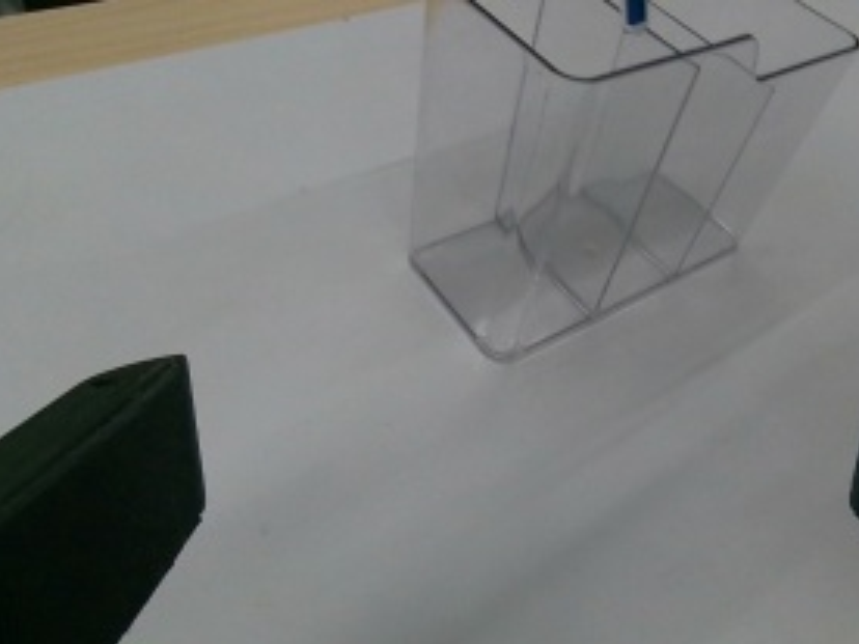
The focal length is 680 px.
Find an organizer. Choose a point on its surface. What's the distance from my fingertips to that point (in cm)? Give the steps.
Where the fingertips would meet: pixel (540, 418), depth ≈ 11.4 cm
Organizer: pixel (611, 132), depth ≈ 16.2 cm
Ahead = object depth − fingertip depth = 16.2 − 11.4 = 4.8 cm
Right of the fingertips ≈ 2.1 cm
Down from the fingertips ≈ -6.6 cm
Distance = √(ahead² + right² + down²) = √(4.8² + 2.1² + (-6.6)²) = 8.4 cm
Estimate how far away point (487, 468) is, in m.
0.202
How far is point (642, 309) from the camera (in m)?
0.248
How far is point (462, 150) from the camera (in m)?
0.190
